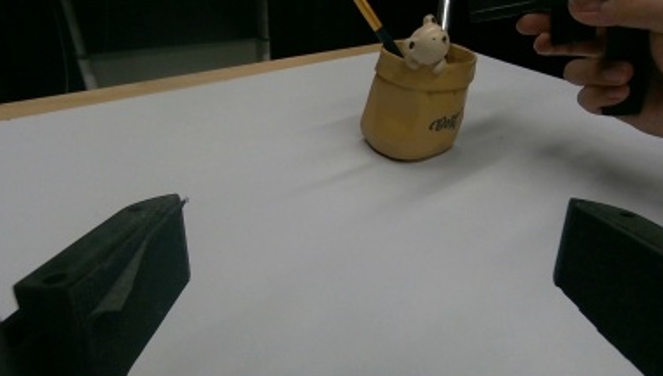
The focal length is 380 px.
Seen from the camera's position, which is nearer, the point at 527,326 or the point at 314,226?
the point at 527,326

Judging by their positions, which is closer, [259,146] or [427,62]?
[427,62]

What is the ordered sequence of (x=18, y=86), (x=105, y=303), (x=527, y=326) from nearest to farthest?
(x=105, y=303) → (x=527, y=326) → (x=18, y=86)

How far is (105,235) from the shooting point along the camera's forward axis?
0.225ft

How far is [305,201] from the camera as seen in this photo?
0.254 m

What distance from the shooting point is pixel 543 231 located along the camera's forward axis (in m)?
0.244

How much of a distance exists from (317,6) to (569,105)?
170.7cm

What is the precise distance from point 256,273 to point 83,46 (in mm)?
1548

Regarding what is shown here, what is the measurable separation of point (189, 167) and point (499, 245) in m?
0.219

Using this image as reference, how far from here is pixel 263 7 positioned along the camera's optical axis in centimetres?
167.0

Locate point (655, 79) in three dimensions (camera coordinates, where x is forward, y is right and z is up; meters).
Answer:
(0.261, 0.224, 0.075)

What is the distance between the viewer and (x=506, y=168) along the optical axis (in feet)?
1.009

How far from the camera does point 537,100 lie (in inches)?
17.22

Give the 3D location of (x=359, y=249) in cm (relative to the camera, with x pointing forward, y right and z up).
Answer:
(21.9, 1.6, -3.5)

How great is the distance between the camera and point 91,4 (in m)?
1.338

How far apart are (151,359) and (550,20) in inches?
13.07

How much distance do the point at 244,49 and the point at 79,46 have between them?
2.138 ft

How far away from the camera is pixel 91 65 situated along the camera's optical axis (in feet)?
4.651

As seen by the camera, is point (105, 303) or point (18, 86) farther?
point (18, 86)

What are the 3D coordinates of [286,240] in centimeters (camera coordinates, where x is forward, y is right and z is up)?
(22.2, -2.6, -3.1)

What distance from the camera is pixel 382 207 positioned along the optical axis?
0.255 meters

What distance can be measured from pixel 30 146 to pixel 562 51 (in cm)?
41.0

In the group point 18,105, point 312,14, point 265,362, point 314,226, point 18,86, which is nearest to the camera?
point 265,362
